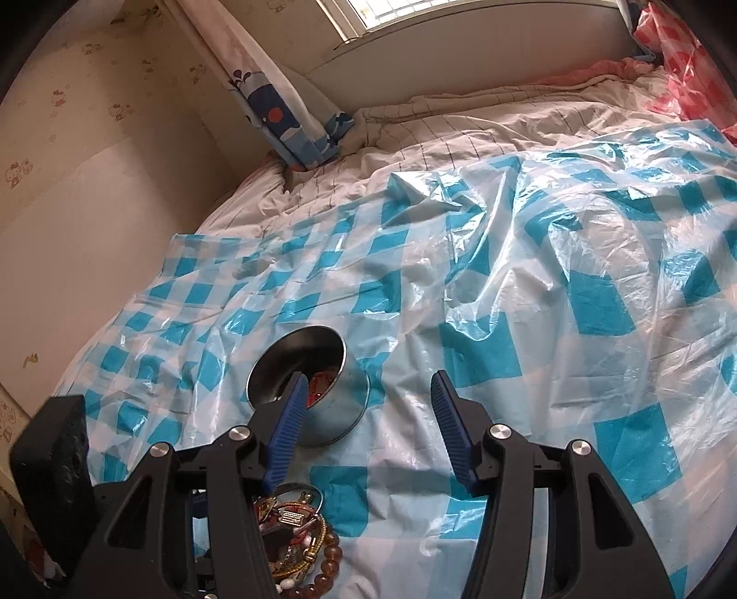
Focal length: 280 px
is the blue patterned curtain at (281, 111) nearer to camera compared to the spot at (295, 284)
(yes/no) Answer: No.
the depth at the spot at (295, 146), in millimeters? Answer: 820 millimeters.
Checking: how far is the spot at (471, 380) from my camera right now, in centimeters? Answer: 18.3 centimeters.
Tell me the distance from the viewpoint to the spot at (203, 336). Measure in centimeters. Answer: 45.1 centimeters.
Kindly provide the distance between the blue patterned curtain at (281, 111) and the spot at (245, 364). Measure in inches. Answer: 33.7 inches.
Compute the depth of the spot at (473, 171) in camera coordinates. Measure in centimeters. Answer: 42.3 centimeters.
